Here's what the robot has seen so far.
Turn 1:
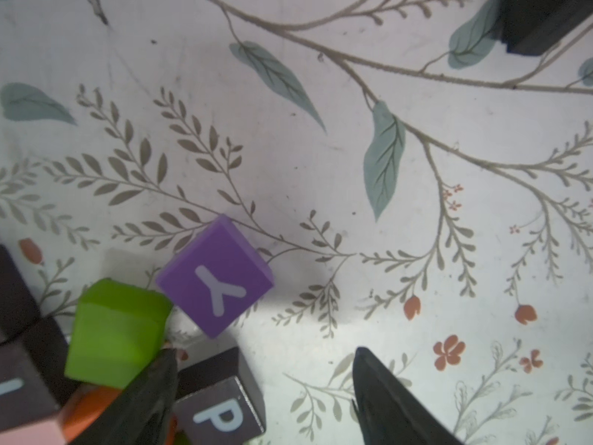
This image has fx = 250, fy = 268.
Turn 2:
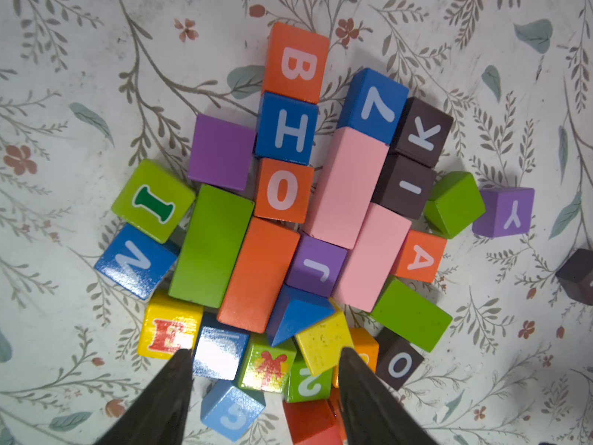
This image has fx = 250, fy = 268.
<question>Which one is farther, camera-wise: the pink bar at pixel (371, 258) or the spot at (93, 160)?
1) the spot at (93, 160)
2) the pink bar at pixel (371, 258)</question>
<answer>2</answer>
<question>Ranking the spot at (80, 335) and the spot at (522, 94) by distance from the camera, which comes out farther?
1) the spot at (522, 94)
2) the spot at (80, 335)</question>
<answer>1</answer>
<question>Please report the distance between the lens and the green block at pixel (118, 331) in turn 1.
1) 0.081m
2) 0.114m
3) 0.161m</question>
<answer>1</answer>
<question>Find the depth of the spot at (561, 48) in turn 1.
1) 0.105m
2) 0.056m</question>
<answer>1</answer>
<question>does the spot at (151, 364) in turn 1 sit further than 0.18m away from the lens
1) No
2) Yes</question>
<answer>1</answer>
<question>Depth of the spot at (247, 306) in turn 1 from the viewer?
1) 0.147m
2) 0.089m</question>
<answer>2</answer>
